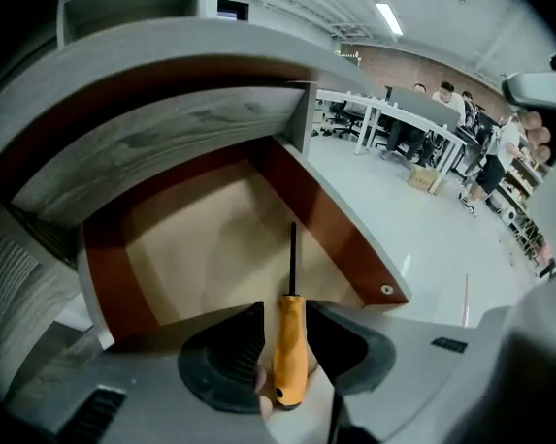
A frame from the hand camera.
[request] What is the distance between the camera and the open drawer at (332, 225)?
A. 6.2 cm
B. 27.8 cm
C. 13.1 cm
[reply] C
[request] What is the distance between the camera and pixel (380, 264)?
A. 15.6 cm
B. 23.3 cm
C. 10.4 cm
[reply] C
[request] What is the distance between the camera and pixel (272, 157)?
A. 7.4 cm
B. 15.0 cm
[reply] B
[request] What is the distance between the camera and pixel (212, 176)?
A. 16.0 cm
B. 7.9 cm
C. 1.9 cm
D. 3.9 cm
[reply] A
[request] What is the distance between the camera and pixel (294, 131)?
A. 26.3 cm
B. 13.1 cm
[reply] B
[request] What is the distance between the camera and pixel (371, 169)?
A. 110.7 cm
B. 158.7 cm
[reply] B
